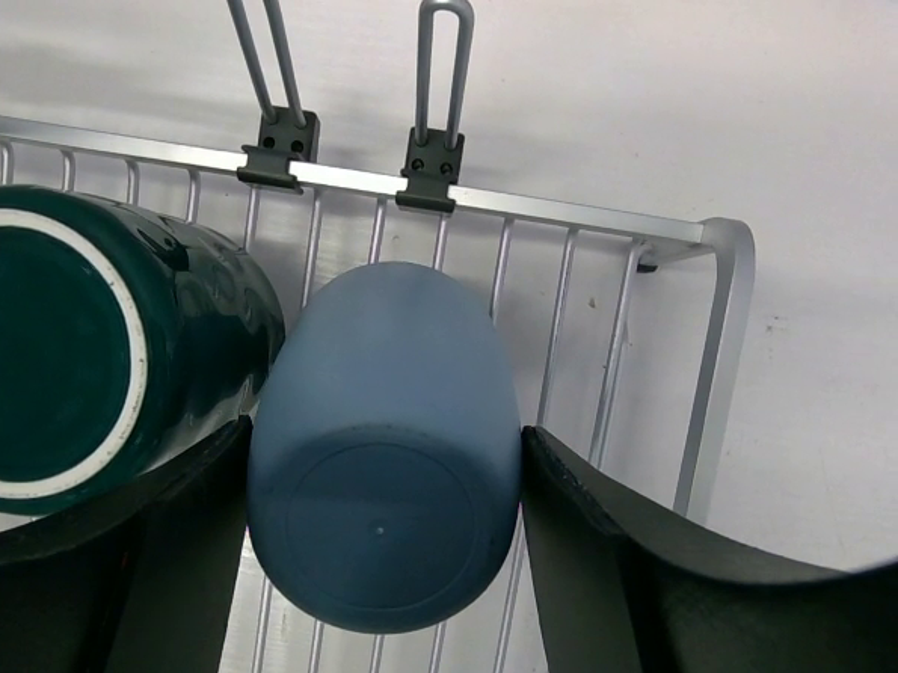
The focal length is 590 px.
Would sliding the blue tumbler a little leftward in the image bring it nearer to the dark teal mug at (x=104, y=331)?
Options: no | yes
yes
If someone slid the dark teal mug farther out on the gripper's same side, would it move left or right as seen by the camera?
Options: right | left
left
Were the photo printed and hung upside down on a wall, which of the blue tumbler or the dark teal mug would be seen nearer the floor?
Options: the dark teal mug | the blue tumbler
the dark teal mug
